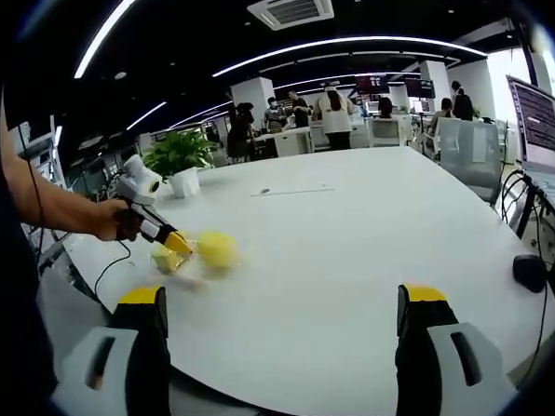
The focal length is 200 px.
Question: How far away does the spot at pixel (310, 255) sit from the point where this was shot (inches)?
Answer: 13.6 in

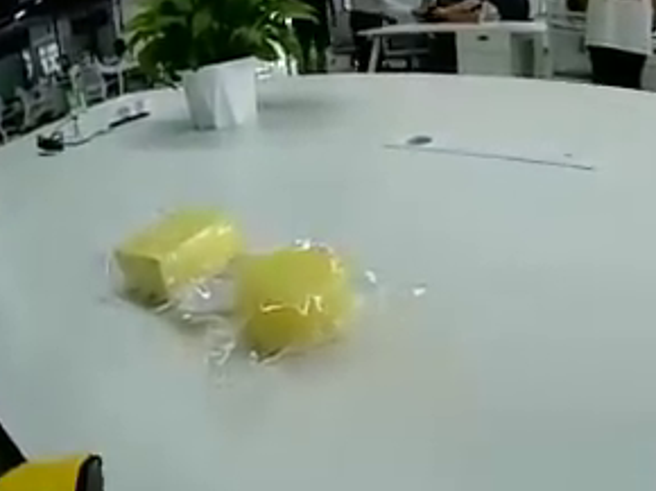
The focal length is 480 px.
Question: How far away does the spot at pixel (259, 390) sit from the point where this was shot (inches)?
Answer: 10.9 in

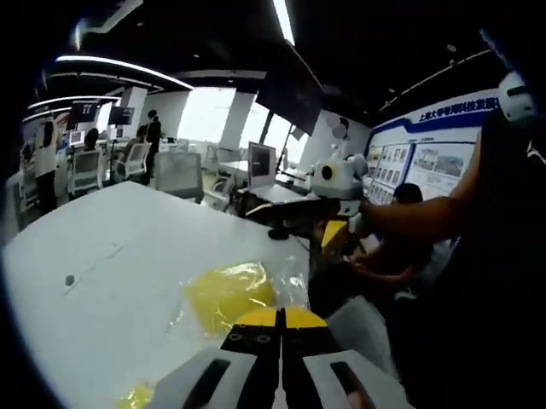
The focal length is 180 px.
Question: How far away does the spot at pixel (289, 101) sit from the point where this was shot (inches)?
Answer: 28.3 in

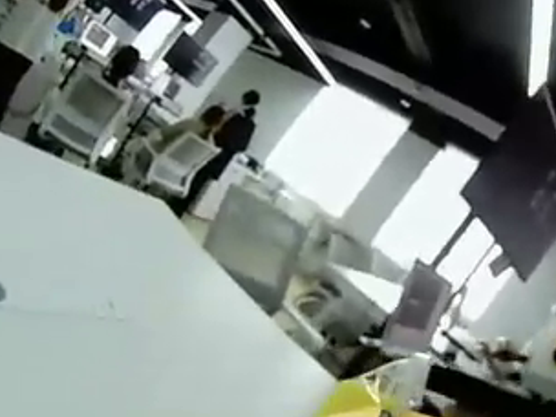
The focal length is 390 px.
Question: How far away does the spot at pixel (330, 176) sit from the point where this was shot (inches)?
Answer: 212.6 in

